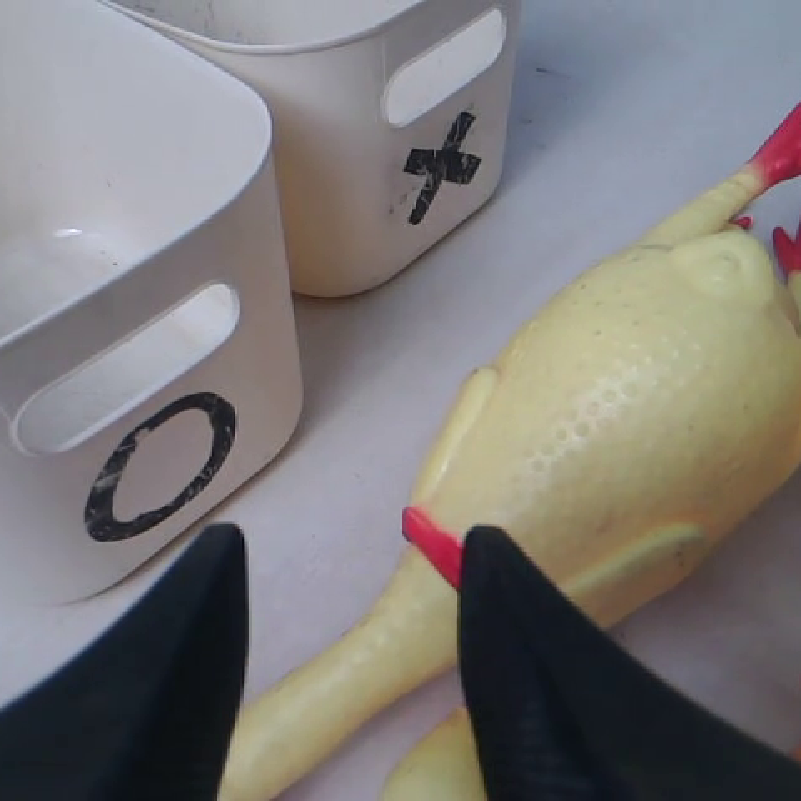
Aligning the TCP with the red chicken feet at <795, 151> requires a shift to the right.
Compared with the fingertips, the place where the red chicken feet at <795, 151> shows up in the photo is higher.
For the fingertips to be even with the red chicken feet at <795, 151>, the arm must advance 206 mm.
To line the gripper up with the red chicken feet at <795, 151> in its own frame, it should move 160 mm to the right and 39 mm up.
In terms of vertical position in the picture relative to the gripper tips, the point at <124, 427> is further up.
